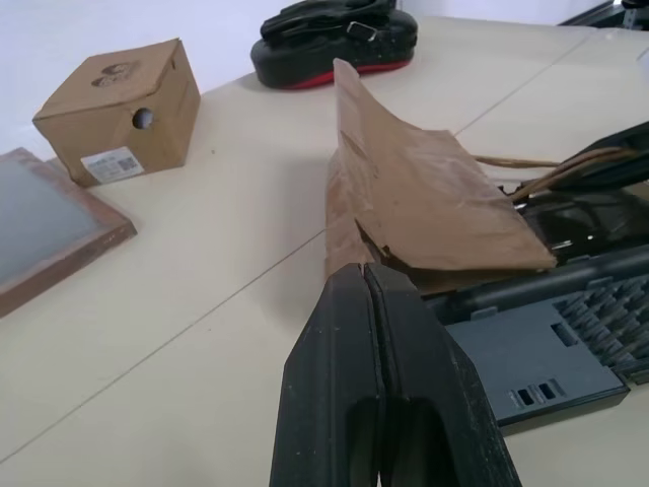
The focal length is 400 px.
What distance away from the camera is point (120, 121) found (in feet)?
1.290

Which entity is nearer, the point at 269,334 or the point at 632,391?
the point at 632,391

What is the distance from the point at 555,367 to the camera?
19.1 centimetres

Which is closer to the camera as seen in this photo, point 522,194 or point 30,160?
point 522,194

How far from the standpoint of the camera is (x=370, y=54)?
0.534 metres

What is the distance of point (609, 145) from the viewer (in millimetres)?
250

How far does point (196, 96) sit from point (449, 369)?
574mm

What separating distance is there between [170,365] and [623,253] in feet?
0.900

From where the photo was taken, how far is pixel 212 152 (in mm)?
452

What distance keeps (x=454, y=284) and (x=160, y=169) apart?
0.342 m

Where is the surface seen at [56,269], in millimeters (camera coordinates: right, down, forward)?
(-212, 19, 313)

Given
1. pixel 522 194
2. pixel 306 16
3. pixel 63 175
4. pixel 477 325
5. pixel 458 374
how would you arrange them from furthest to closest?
1. pixel 306 16
2. pixel 63 175
3. pixel 522 194
4. pixel 477 325
5. pixel 458 374

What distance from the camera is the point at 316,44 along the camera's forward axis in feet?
1.702

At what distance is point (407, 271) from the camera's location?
20.3 centimetres

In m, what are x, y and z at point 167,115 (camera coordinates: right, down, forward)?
(-0.164, -0.136, 0.415)

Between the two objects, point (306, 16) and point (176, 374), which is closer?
point (176, 374)

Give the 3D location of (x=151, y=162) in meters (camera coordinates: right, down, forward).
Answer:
(-0.185, -0.088, 0.425)

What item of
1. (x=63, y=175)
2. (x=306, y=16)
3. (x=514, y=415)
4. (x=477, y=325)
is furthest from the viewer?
(x=306, y=16)

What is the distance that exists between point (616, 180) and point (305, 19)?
42.9 cm

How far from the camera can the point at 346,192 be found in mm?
211

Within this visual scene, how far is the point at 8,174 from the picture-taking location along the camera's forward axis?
0.460 m

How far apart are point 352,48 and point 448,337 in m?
0.532

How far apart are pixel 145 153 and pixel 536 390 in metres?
0.403
